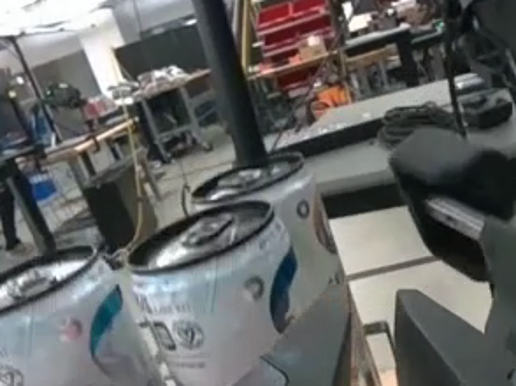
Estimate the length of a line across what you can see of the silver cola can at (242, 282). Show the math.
Actual span ≈ 5.2 cm
Opposite edges: (152, 331), (293, 256)
Span in pixels = √((293 − 152)² + (331 − 256)²) = 160 px
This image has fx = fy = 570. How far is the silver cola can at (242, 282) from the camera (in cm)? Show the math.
Distance = focal length × actual span / span in pixels = 570 × 5.2 / 160 = 18.5 cm
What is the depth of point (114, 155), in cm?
452.1
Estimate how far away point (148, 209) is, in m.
4.289
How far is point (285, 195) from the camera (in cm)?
21.4
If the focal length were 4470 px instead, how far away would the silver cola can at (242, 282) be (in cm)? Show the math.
Distance = focal length × actual span / span in pixels = 4470 × 5.2 / 160 = 145.3 cm
